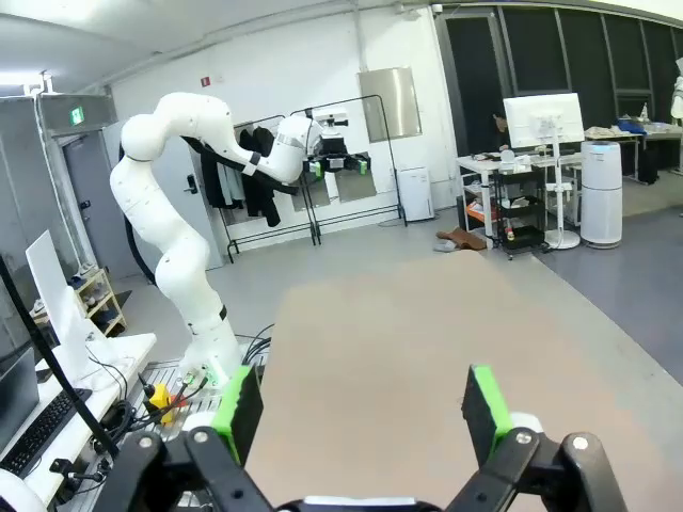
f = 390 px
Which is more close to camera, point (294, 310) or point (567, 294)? Point (294, 310)
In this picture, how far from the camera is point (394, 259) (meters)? 3.35 metres
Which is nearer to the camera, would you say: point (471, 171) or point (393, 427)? Point (393, 427)
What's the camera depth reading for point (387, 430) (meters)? 0.55 metres
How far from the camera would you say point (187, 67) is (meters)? 3.72 metres
